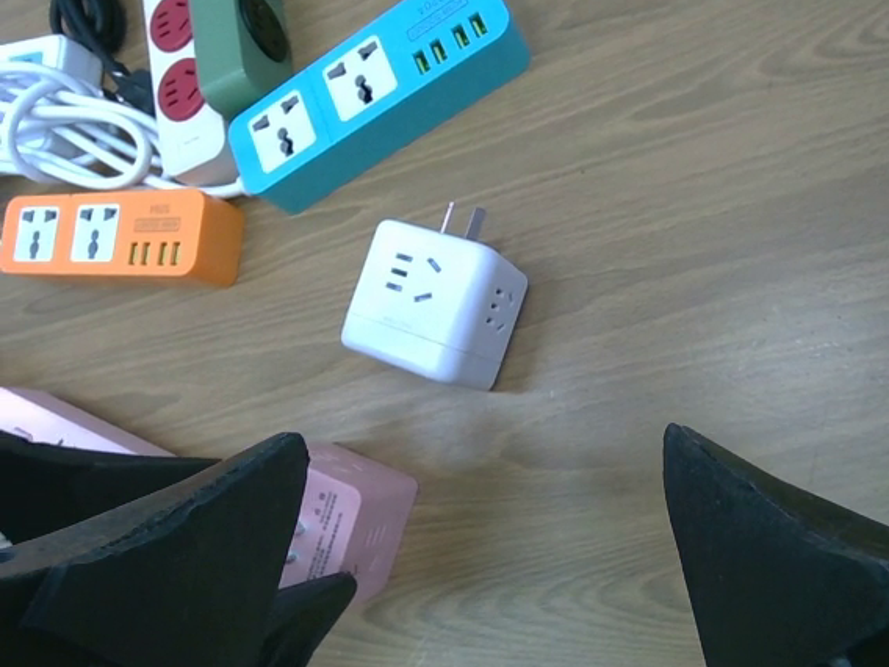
- From the camera's view, would pushing the green charger plug at (238, 18) on its left side make it slide toward the white charger at (435, 302)?
A. no
B. yes
- B. yes
- Taking error as where the robot ended minus where it should be, in image x increasing rightward: if it should be at the white charger at (435, 302) but ended at the green charger plug at (238, 18), is the error negative or positive?
A. negative
B. positive
- A. negative
